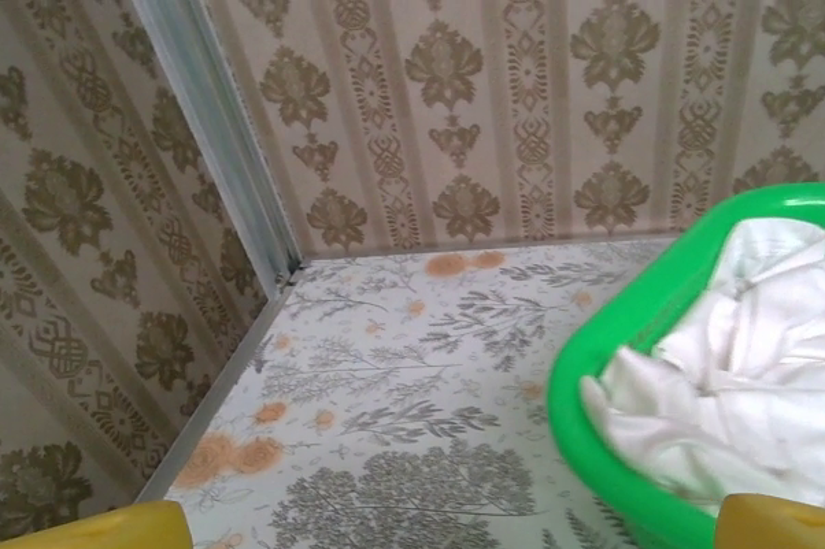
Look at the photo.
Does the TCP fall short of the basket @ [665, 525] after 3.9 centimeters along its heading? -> yes
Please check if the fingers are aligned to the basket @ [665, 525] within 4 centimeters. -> no
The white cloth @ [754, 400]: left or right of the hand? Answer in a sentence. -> To reach the white cloth @ [754, 400], the hand has to go right.
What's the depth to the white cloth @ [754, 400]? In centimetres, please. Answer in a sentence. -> Measured from the camera, the white cloth @ [754, 400] is 25.7 centimeters away.
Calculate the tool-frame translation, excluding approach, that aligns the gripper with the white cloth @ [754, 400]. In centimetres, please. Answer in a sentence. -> The sideways and vertical offset from the gripper's axis to the white cloth @ [754, 400] is 14.9 centimeters to the right and 7.3 centimeters down.
